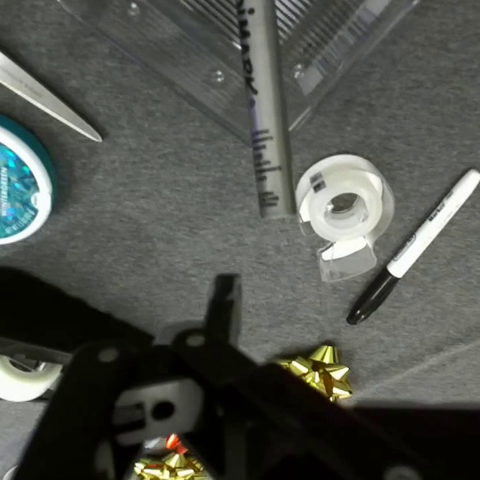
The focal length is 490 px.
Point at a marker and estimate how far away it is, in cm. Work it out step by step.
Location: (379, 291)
Opposite edges: (351, 323), (477, 170)
Apparent size = √((477 - 351)² + (323 - 170)²) = 198 px
Actual size ≈ 13.7 cm
Distance = focal length · actual size / apparent size = 490 · 13.7 / 198 = 33.9 cm
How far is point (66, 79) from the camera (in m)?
0.248
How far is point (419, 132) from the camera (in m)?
0.289
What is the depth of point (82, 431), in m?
0.085
